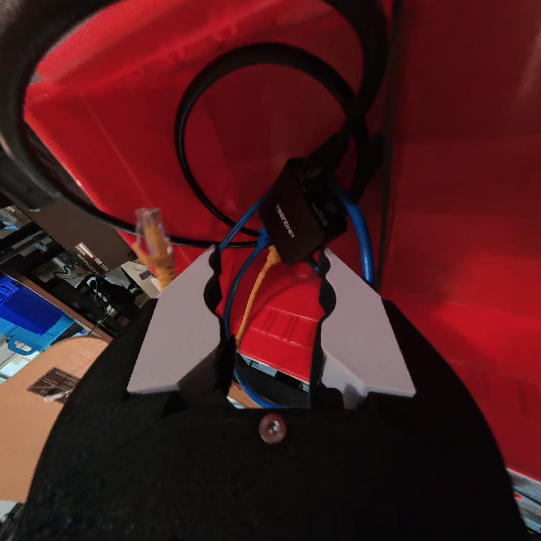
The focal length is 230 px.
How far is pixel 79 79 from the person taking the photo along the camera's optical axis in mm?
93

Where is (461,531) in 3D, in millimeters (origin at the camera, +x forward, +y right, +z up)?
(38, 32, -43)

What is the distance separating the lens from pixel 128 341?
0.073m

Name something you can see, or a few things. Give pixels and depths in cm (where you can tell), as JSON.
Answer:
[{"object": "blue ethernet cord", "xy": [365, 234]}, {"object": "orange ethernet cord", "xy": [252, 299]}, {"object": "small black switch", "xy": [295, 216], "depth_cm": 13.8}, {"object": "looped black cable", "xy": [187, 97]}, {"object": "red bin", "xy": [454, 234], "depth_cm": 15.0}]

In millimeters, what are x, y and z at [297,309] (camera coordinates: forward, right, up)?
(228, 28, -39)

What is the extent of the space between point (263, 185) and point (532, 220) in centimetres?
17.1

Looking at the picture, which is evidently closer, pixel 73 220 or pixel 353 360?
pixel 353 360

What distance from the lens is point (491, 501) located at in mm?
43

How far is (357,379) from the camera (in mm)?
63

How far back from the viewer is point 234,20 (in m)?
0.071

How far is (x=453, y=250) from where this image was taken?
0.517 ft

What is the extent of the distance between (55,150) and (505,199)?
232mm

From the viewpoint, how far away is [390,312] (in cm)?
8.6

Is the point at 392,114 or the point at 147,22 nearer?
the point at 147,22

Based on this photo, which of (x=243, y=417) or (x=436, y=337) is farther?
(x=436, y=337)

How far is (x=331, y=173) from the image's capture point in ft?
0.409

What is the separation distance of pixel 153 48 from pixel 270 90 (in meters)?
0.082

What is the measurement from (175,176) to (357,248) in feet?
0.501
